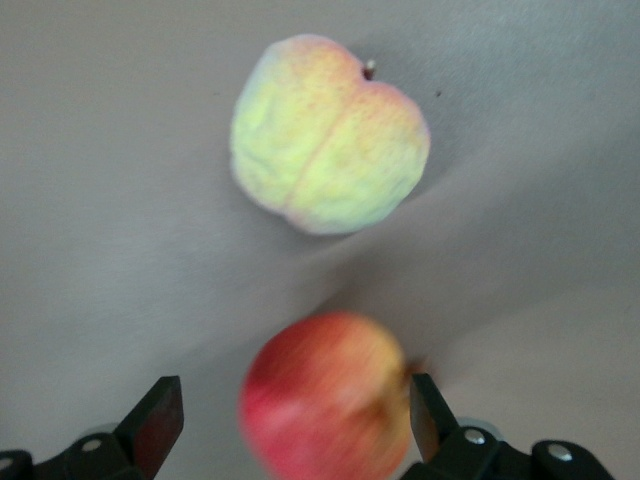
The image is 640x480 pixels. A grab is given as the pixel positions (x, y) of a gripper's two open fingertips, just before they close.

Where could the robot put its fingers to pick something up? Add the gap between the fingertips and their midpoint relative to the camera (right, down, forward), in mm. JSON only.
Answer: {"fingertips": [[250, 224], [414, 68]], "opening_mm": 88, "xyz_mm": [2, -36, 153]}

